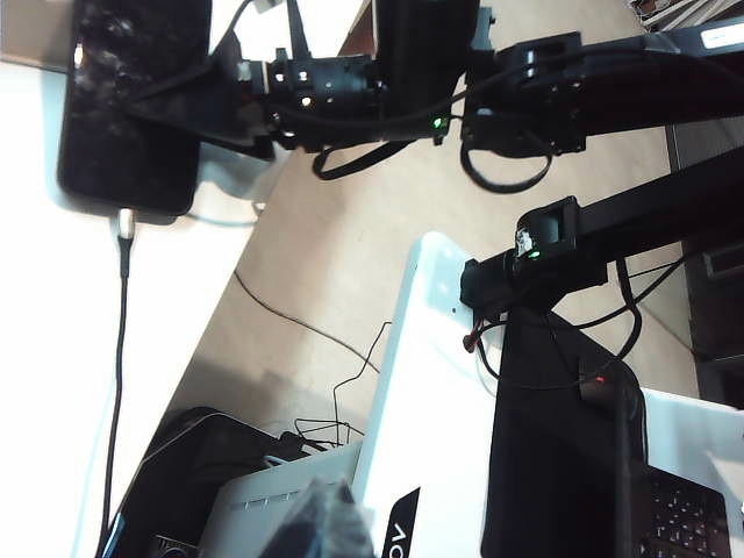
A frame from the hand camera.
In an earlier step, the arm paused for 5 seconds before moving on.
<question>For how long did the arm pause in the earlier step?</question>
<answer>5 seconds.</answer>
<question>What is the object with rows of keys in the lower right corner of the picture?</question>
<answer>A black keyboard.</answer>
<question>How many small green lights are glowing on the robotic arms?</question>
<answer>Two.</answer>
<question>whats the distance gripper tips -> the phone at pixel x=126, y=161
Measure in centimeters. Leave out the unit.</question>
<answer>30.5</answer>
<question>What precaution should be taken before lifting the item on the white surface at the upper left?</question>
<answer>Unplug its cable gently first.</answer>
